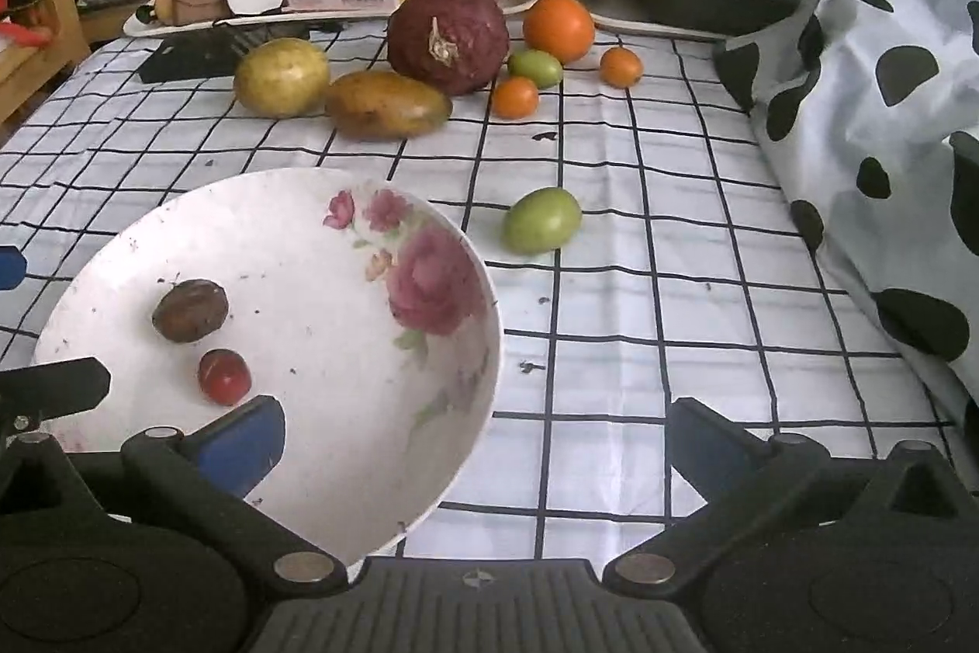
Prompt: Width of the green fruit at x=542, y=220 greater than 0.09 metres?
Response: Nope

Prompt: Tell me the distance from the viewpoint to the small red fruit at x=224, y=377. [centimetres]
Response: Approx. 20.8 centimetres

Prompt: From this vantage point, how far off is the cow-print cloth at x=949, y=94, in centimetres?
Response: Approx. 25.7 centimetres

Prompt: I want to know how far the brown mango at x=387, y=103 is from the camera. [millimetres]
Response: Approx. 321 millimetres

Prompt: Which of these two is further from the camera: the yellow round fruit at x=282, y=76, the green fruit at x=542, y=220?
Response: The yellow round fruit

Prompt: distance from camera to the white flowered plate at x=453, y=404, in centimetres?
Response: Approx. 20.4 centimetres

